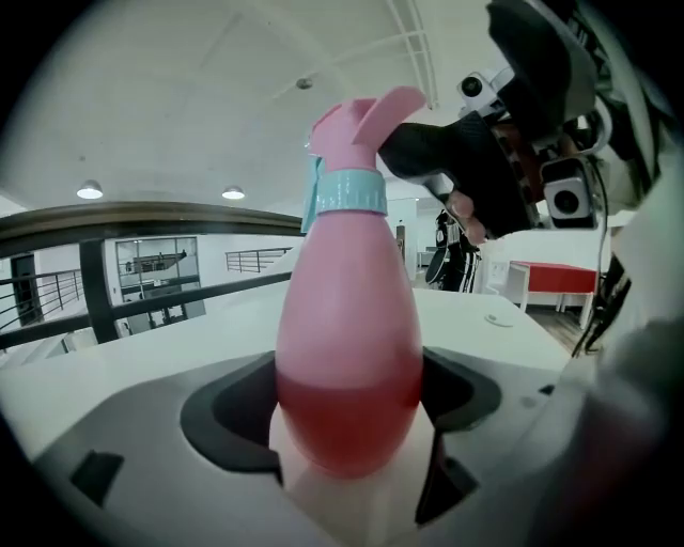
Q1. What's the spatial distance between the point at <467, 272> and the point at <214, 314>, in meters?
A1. Approximately 1.87m

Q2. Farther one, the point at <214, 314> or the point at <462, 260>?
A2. The point at <462, 260>

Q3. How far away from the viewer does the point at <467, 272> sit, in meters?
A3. Approximately 1.37m

